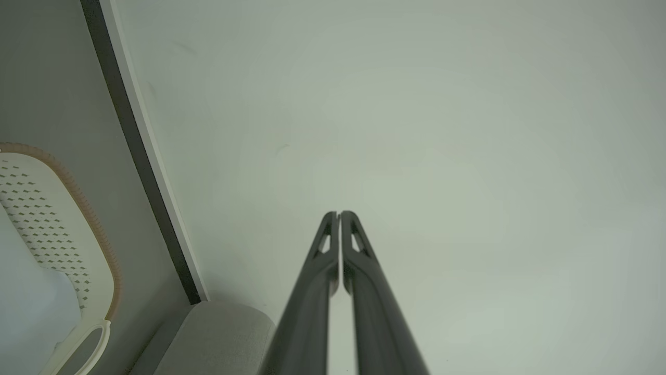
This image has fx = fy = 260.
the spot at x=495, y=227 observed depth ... 68.9cm
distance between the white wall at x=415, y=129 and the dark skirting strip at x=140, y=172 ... 68.0cm
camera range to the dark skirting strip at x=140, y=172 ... 62.3cm
